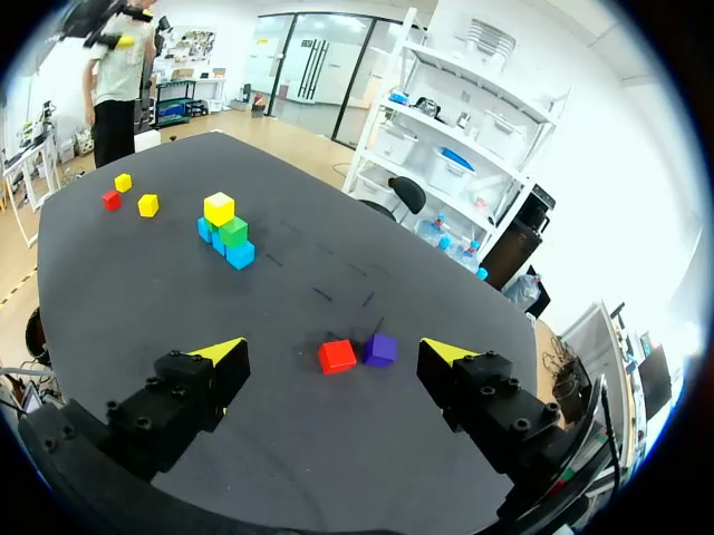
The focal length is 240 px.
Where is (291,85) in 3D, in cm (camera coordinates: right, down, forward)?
(-83.9, -296.4, 314.5)

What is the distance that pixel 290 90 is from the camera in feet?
10.588

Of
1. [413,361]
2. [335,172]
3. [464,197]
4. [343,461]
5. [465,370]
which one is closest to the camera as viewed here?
[465,370]

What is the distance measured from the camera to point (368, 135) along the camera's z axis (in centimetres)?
146.4

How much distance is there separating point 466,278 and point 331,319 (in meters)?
0.342

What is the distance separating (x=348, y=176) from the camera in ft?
5.655

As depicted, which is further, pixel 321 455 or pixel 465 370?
pixel 321 455

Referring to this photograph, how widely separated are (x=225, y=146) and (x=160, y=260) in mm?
484

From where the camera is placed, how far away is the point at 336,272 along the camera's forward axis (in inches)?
14.48

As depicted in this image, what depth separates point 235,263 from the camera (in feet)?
1.000

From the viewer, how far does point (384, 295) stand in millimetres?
362

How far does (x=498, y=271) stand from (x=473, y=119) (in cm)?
120.4

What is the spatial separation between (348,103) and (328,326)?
358.6 centimetres

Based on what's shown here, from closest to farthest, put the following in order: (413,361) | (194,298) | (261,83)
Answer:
(194,298), (413,361), (261,83)

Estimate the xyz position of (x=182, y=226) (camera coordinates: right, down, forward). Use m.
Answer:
(-0.268, -0.055, 0.331)

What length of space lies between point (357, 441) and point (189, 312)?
0.245m

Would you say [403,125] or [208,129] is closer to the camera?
[403,125]

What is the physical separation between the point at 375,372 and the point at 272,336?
13.2 centimetres

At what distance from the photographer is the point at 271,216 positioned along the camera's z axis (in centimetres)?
42.1

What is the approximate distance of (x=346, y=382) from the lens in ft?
0.804

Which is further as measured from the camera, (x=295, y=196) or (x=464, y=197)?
(x=464, y=197)

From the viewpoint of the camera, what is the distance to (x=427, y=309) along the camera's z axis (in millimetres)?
369

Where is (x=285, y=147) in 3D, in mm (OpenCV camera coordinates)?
(-705, -1407, 2677)
